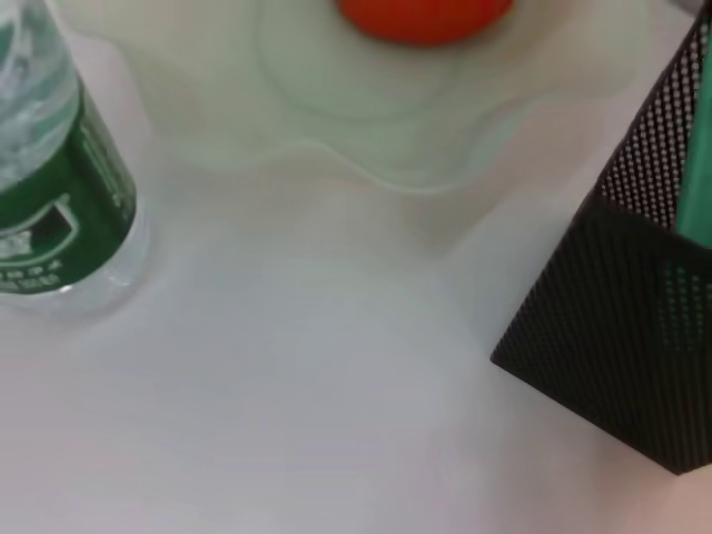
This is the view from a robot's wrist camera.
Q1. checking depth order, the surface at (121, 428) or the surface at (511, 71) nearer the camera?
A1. The surface at (121, 428) is nearer the lens.

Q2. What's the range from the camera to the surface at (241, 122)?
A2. 27.0 centimetres or so.

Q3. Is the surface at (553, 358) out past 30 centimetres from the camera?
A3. no

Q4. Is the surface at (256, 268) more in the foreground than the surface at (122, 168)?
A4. no

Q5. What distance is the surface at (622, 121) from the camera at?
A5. 27.8 centimetres from the camera.

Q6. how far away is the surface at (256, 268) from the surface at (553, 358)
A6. I'd say 10.8 centimetres.

